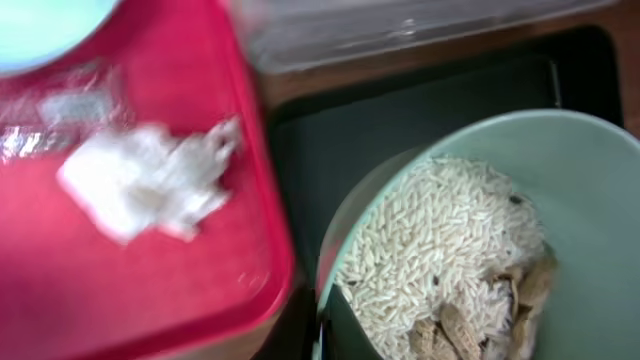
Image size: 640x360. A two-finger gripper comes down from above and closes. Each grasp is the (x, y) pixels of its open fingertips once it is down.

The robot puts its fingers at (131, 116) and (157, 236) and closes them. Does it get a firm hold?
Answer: Yes

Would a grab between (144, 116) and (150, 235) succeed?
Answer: Yes

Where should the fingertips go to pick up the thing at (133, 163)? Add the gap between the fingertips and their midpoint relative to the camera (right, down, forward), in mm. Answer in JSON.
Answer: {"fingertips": [[146, 110], [164, 245]], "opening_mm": 89, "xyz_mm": [-105, 1, 210]}

